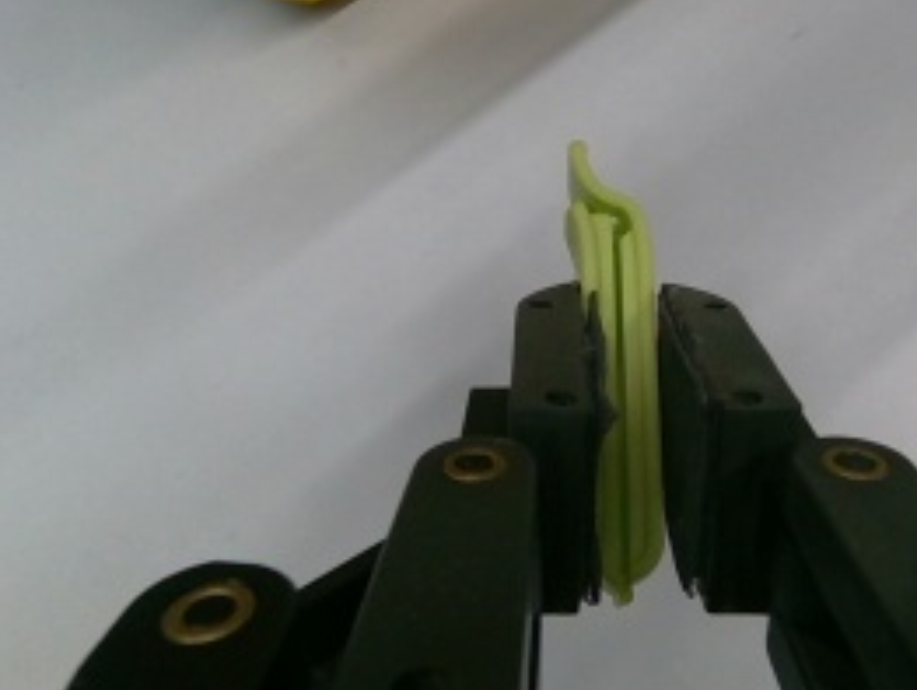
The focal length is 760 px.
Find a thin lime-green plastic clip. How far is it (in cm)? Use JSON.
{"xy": [610, 236], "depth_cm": 9.4}
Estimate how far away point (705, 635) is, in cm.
14.0
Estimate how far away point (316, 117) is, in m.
0.182
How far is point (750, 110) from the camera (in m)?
0.176
